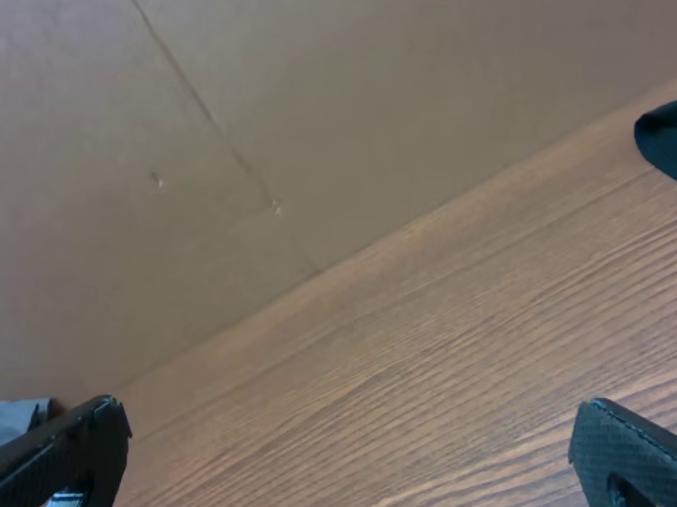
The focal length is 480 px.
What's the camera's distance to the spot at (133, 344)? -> approx. 69.1 cm
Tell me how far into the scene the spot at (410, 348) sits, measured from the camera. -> approx. 41.7 cm
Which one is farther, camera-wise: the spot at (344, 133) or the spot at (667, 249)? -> the spot at (344, 133)
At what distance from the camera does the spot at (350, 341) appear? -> approx. 48.1 cm
